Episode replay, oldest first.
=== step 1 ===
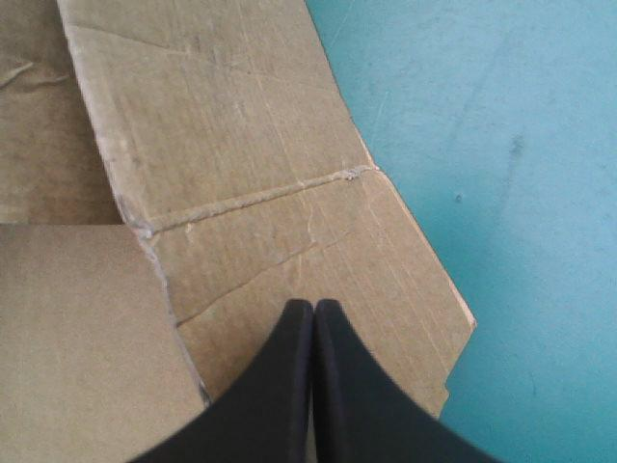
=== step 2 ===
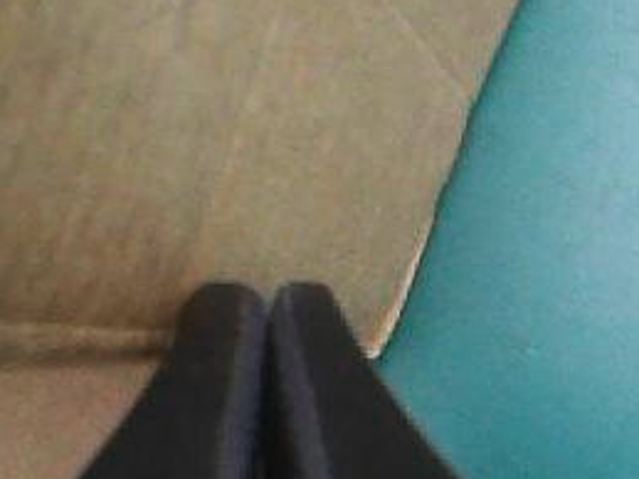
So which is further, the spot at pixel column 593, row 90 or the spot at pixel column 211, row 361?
spot at pixel column 593, row 90

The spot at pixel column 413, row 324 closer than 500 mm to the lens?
Yes

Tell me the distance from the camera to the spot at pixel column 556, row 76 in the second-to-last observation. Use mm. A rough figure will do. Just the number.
236

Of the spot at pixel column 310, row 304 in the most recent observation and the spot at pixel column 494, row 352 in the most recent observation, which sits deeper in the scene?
spot at pixel column 494, row 352 in the most recent observation

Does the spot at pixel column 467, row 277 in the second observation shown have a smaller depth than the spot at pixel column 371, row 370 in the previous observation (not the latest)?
No

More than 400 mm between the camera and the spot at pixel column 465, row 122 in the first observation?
No

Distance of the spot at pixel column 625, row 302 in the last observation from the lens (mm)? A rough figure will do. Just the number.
206

